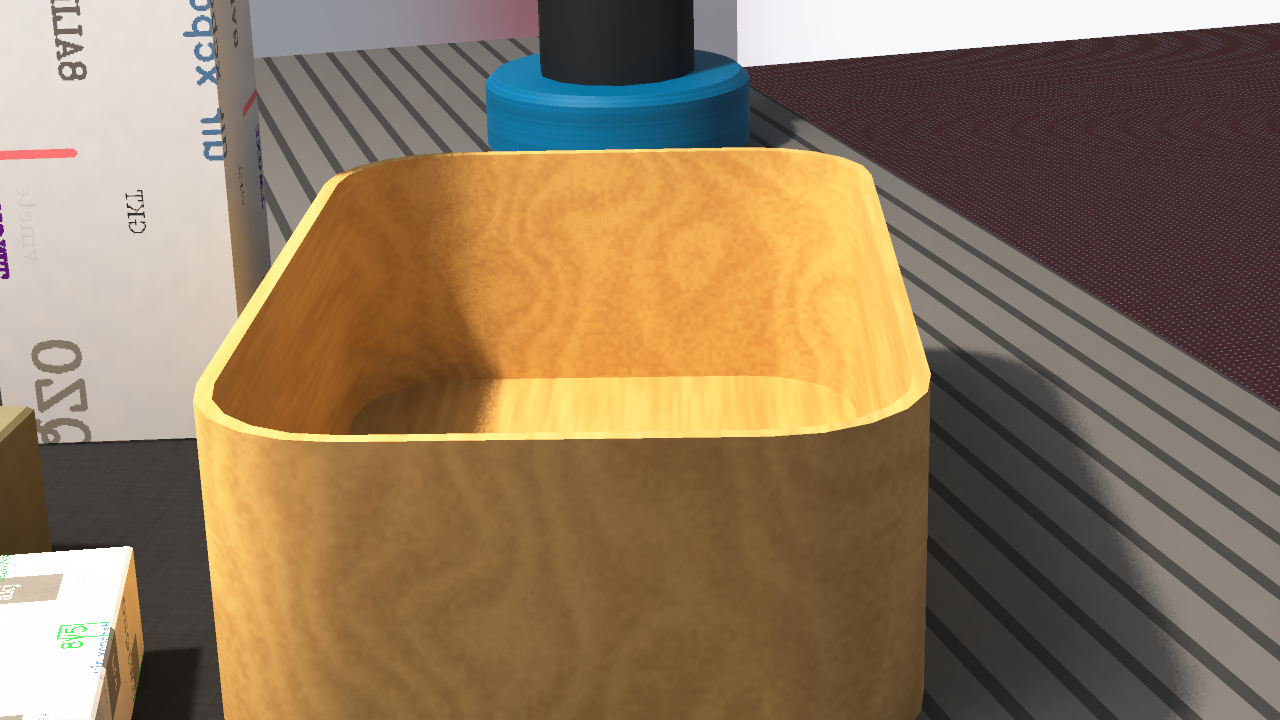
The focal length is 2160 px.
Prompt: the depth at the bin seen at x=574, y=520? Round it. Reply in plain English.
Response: The camera is 44 centimeters from the bin seen at x=574, y=520.

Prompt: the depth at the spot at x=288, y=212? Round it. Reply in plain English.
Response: The camera is 88 centimeters from the spot at x=288, y=212.

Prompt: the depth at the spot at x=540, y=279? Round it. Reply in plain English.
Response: The camera is 67 centimeters from the spot at x=540, y=279.

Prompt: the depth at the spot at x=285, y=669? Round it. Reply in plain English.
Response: The camera is 45 centimeters from the spot at x=285, y=669.

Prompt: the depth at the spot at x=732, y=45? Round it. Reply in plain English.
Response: The camera is 273 centimeters from the spot at x=732, y=45.

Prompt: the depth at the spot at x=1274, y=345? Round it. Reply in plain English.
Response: The camera is 329 centimeters from the spot at x=1274, y=345.

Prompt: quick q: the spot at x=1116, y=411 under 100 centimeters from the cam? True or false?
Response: true

